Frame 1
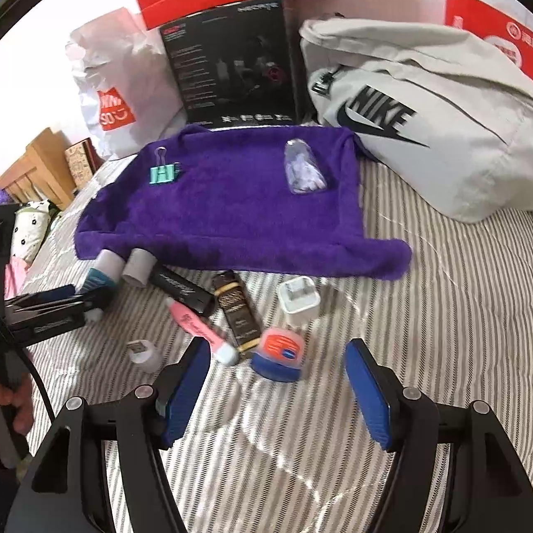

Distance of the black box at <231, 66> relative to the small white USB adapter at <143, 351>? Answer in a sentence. The distance is about 40.6 cm.
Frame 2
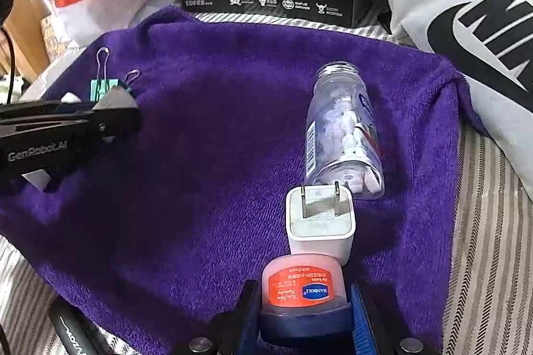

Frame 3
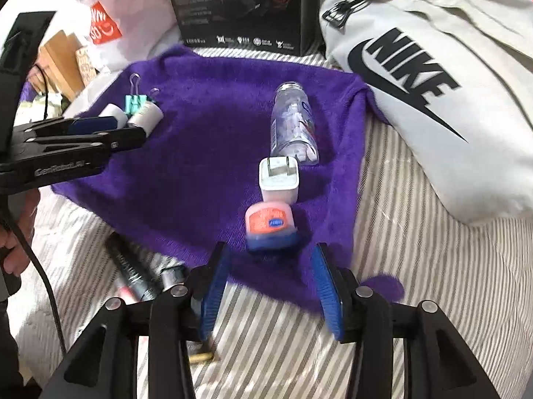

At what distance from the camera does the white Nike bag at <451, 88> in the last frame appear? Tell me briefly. Depth: 11.3 cm.
